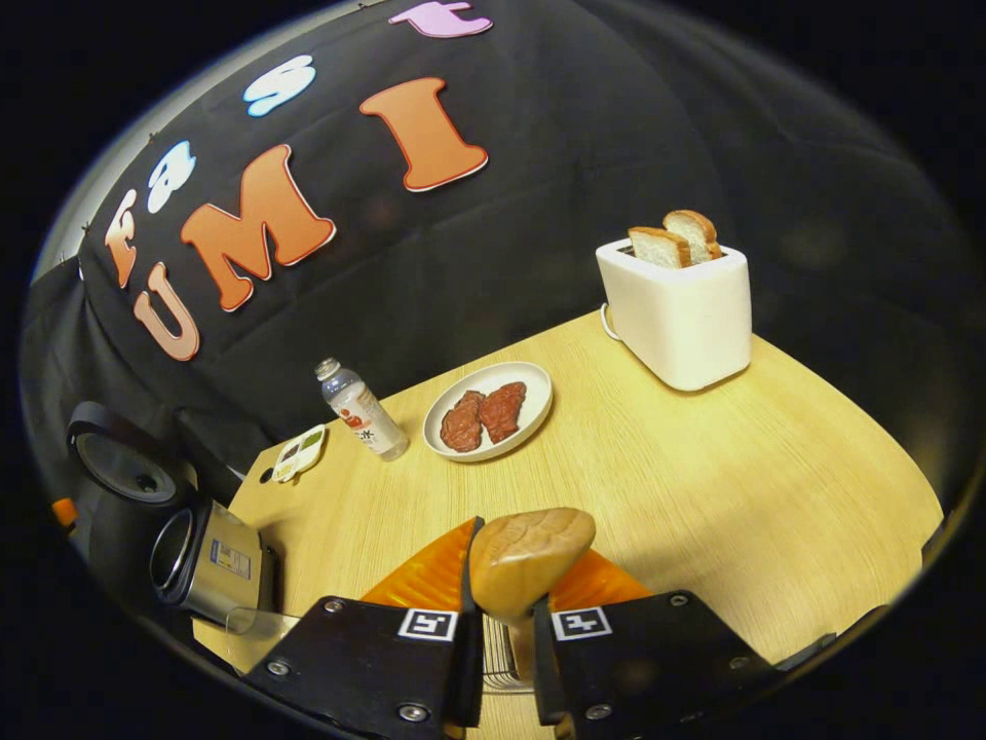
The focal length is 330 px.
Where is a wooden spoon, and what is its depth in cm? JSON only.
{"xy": [527, 548], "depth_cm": 8.3}
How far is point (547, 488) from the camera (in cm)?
32.4
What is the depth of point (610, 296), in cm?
44.3
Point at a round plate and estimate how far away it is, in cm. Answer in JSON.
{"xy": [500, 373], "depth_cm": 53.7}
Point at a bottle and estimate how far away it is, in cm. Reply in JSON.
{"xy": [345, 392], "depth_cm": 42.4}
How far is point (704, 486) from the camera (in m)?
0.240
